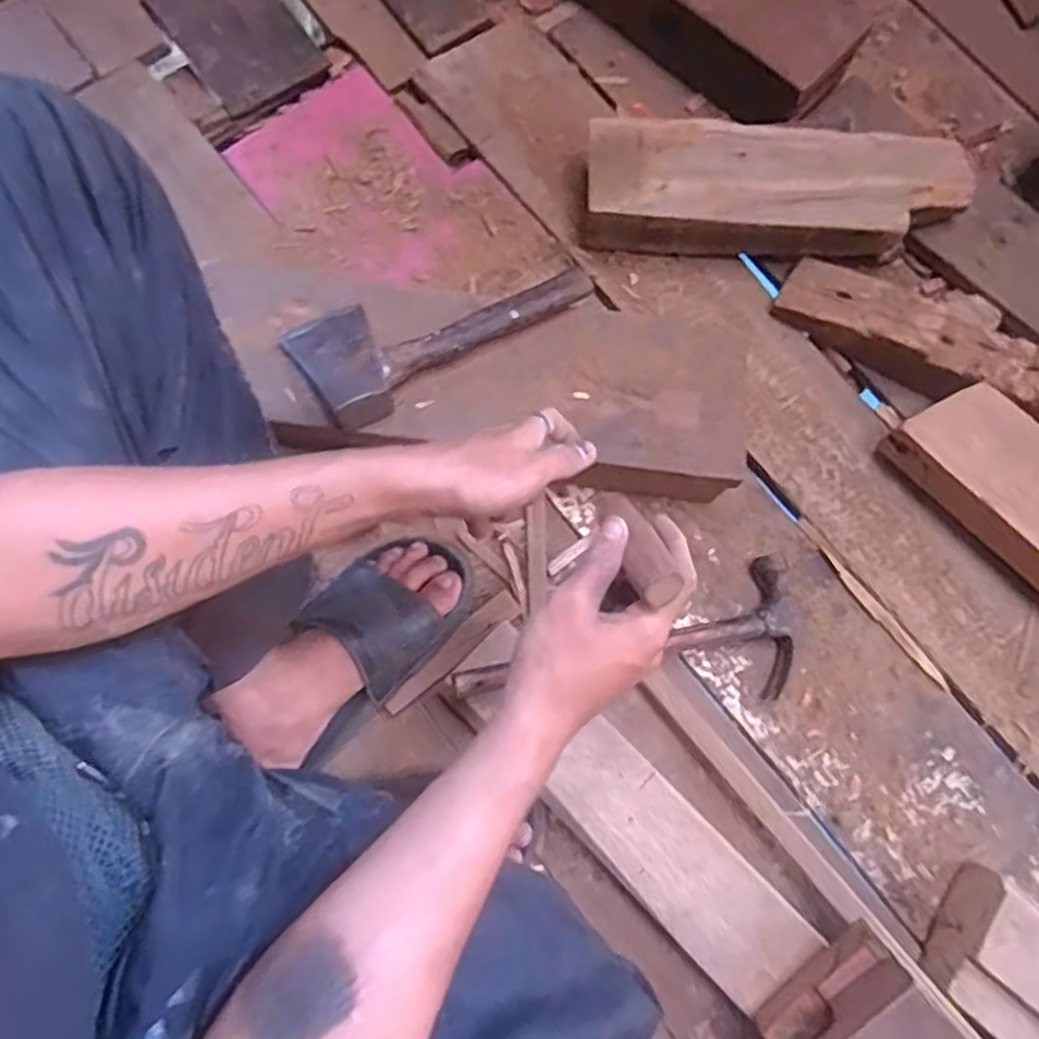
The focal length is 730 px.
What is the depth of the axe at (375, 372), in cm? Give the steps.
Endpoints: (314, 394), (582, 271)
Actual span ≈ 25.7 cm
Span in pixels = √((582 − 314)² + (394 − 271)²) = 295 px
Distance from the camera = focal length × actual span ÷ span in pixels = 730 × 25.7 ÷ 295 = 63.6 cm
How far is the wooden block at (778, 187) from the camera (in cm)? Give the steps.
Endpoints: (588, 182), (974, 192)
Actual span ≈ 38.7 cm
Span in pixels = √((974 − 588)² + (192 − 182)²) = 386 px
Distance from the camera = focal length × actual span ÷ span in pixels = 730 × 38.7 ÷ 386 = 73.2 cm
